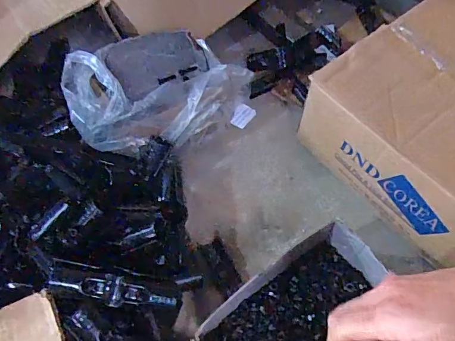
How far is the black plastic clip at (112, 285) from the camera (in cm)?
42.1
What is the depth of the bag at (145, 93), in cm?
60.6
